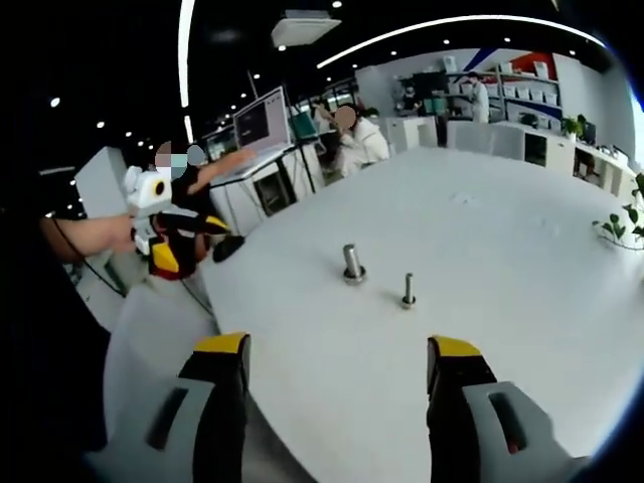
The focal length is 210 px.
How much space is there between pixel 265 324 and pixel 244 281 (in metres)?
0.143

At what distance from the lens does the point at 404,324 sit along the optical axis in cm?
25.0

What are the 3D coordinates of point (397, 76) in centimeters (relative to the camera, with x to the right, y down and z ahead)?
(131.1, -324.7, 297.2)

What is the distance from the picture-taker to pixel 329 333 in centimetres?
26.9

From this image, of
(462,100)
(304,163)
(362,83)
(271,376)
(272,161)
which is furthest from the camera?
(362,83)

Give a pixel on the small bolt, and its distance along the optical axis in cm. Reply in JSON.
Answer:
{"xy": [408, 290], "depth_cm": 25.5}

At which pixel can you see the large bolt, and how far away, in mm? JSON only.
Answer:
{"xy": [352, 262], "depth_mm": 314}

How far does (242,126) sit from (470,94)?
14.072 feet

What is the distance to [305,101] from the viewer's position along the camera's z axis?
3591 millimetres

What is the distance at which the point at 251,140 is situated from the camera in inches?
31.51

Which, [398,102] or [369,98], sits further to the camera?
[369,98]

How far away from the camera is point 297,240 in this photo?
1.630 ft

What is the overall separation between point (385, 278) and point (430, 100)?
399.4 cm

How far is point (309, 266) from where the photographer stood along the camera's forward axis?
1.327 ft

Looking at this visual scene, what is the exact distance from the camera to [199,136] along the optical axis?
132.10 inches

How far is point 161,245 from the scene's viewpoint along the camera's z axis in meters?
0.217

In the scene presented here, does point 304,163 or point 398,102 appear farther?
point 398,102

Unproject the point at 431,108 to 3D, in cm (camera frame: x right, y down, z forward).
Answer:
(180.2, -245.5, 288.5)

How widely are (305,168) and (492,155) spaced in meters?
1.773
